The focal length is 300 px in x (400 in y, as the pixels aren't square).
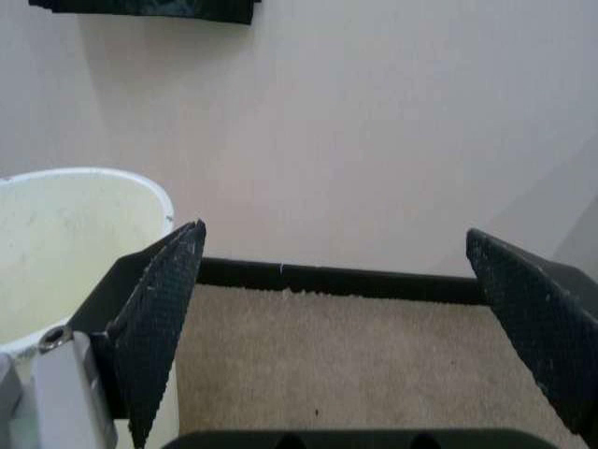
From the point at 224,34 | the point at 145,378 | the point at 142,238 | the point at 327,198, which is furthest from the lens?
the point at 327,198

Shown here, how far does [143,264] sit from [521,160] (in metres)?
0.674

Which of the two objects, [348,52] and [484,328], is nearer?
[348,52]

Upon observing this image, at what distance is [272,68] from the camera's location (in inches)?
20.27

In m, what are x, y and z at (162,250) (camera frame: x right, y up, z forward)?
(-0.042, -0.006, 0.095)

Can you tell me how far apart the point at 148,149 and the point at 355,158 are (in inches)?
15.43

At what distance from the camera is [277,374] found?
1.749 feet

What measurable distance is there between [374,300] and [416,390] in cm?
18.8

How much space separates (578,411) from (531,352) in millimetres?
15

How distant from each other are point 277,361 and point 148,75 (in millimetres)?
442

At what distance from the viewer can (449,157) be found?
0.565 meters

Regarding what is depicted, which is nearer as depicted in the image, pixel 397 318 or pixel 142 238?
pixel 142 238

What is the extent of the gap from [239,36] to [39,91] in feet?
1.210

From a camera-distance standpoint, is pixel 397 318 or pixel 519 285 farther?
pixel 397 318

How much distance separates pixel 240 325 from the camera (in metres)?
0.611

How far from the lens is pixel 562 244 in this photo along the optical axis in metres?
0.626

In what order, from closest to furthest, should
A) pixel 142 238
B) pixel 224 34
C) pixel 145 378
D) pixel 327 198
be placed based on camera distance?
1. pixel 145 378
2. pixel 142 238
3. pixel 224 34
4. pixel 327 198

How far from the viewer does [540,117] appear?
1.749 ft

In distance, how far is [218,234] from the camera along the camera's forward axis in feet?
2.094

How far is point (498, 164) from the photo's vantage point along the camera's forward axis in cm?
56.6

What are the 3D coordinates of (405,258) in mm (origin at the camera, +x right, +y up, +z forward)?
(235, -52, 652)

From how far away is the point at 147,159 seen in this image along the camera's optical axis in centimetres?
57.7

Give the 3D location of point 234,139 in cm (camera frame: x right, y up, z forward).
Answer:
(-11.5, 12.0, 56.2)
